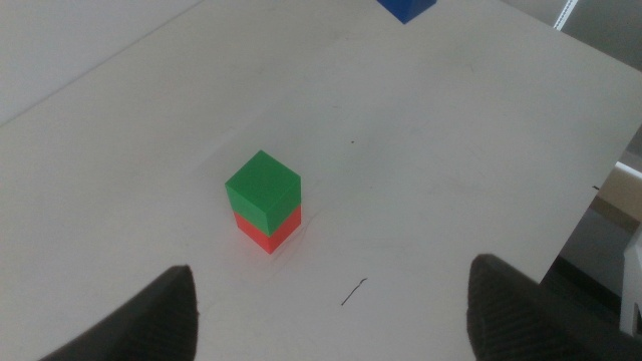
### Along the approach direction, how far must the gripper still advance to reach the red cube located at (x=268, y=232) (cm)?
29.6

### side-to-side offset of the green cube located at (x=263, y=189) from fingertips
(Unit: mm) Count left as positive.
57

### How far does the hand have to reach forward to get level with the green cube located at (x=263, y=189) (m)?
0.284

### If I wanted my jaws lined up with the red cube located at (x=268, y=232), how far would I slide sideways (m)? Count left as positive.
0.056

